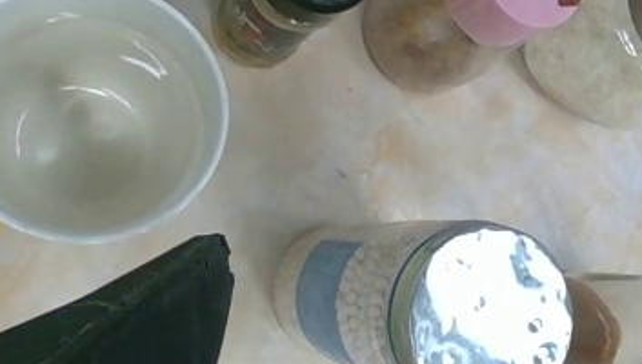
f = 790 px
How far does the spot at pixel (437, 259) lie from the point of view of this shot?
[A] 31 centimeters
[B] 22 centimeters
[B]
Camera distance of the spot at pixel (611, 10)?
[A] 33 centimeters
[B] 21 centimeters
[C] 80 centimeters
[D] 51 centimeters
[A]
How far does the spot at pixel (495, 359) lie from the point of view of this shot?
[A] 6 centimeters
[B] 23 centimeters
[C] 3 centimeters
[D] 11 centimeters
[B]
40 centimeters: is the spot at pixel (330, 17) farther than that from the camera?
[A] Yes
[B] No
[B]
Compare the spot at pixel (20, 217) with the spot at pixel (341, 170): which one is closer to the camera?
[A] the spot at pixel (20, 217)
[B] the spot at pixel (341, 170)
[A]
Distance of the spot at pixel (639, 162) from the lens?
[A] 20 centimeters
[B] 43 centimeters
[B]
